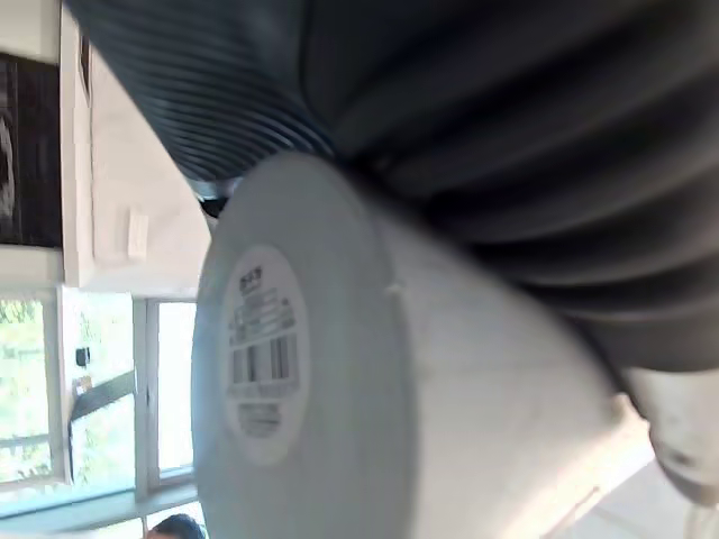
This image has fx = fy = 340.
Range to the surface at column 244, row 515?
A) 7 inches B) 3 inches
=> B) 3 inches
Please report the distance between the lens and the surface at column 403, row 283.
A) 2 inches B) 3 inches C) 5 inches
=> A) 2 inches
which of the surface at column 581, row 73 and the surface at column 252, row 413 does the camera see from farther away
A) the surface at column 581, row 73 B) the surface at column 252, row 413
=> B) the surface at column 252, row 413
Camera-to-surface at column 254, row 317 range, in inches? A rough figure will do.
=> 3 inches
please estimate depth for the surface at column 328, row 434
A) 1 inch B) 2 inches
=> B) 2 inches
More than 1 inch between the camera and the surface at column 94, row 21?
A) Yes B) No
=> A) Yes
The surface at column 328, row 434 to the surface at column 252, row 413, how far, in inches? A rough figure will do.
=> 1 inch
